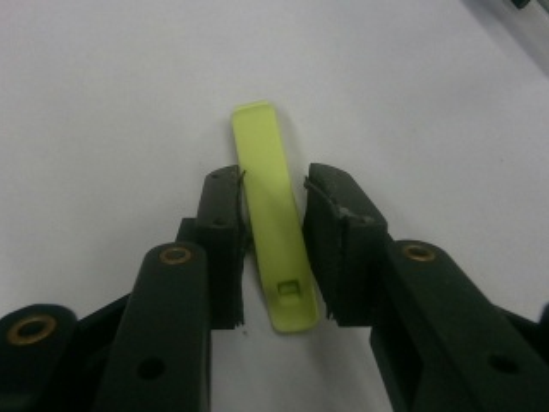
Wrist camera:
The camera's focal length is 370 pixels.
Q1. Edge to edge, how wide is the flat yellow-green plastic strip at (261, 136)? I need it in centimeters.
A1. 1.2 cm.

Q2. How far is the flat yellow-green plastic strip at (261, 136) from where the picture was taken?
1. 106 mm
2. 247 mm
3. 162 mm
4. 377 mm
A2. 1

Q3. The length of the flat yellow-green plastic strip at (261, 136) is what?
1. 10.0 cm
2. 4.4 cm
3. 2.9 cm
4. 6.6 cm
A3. 4

